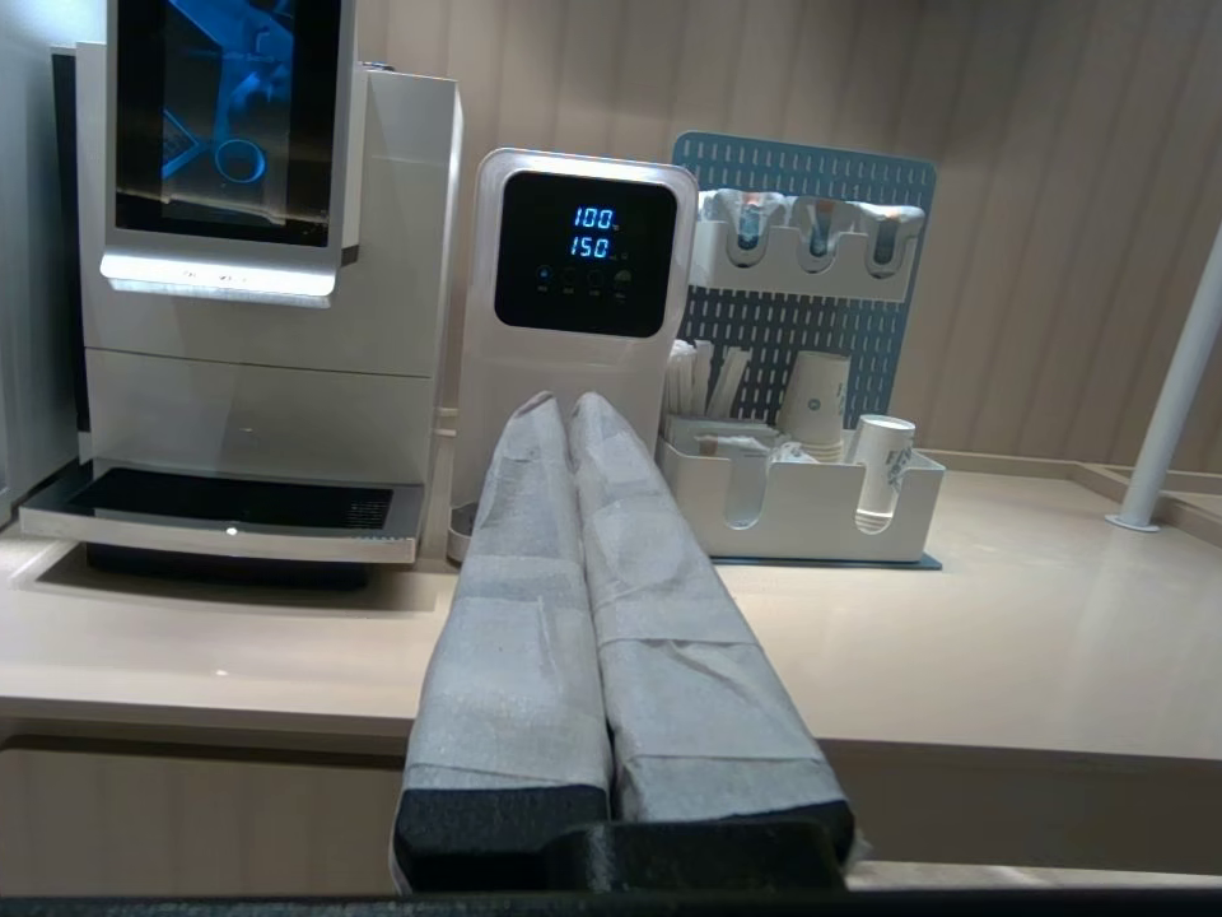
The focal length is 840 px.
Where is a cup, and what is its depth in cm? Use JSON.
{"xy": [881, 443], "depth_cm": 81.0}
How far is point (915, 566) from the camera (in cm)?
84.0
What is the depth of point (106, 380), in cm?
70.4
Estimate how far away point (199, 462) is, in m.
0.725
